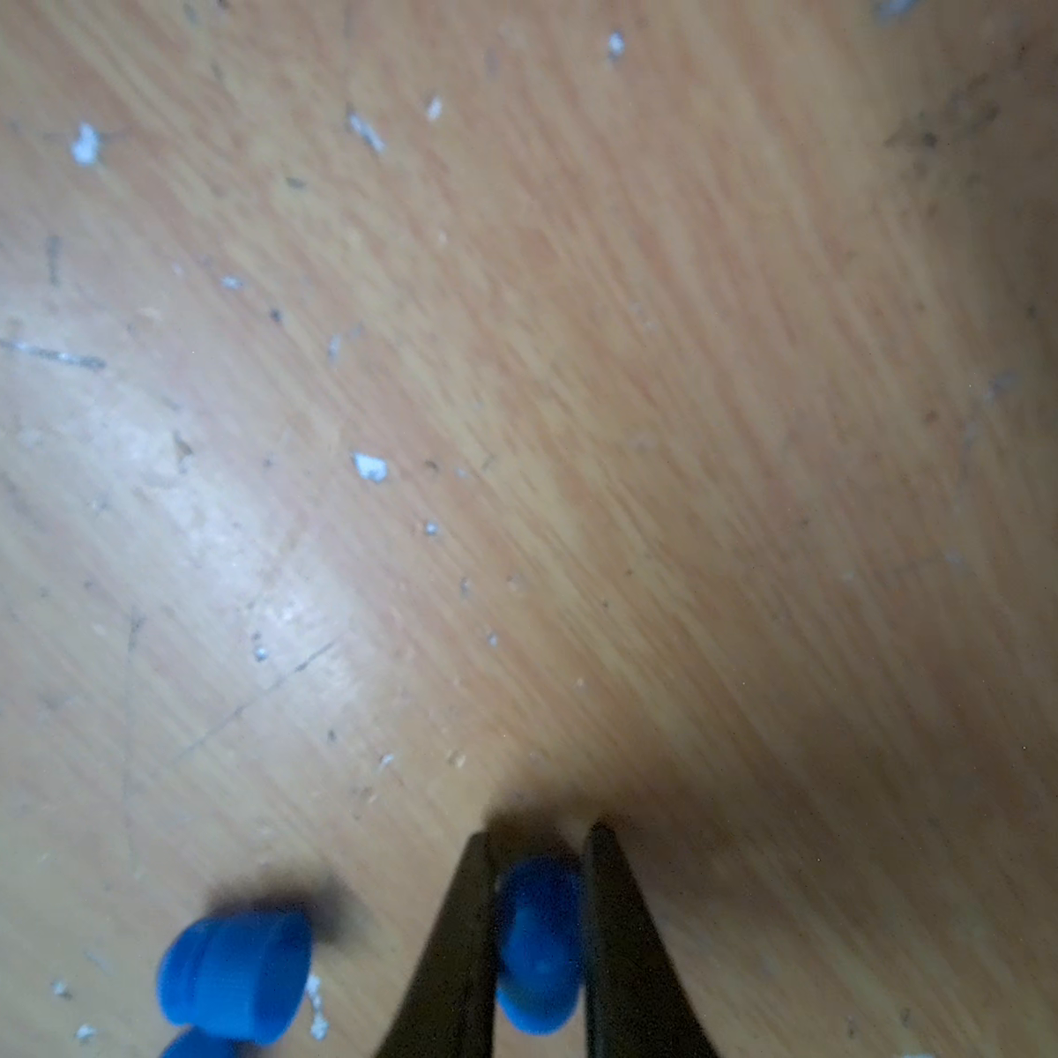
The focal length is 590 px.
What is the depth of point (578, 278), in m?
0.07
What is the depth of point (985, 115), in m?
0.06
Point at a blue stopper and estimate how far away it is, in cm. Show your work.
Location: (236, 967)
Opposite edges: (160, 965), (305, 981)
Size in pixels = sqrt((305 - 160)^2 + (981 - 965)^2) = 146 px
Real size: about 2.3 cm
Depth = focal length * real size / size in pixels = 590 * 2.3 / 146 = 9.3 cm
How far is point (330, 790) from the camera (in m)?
0.09
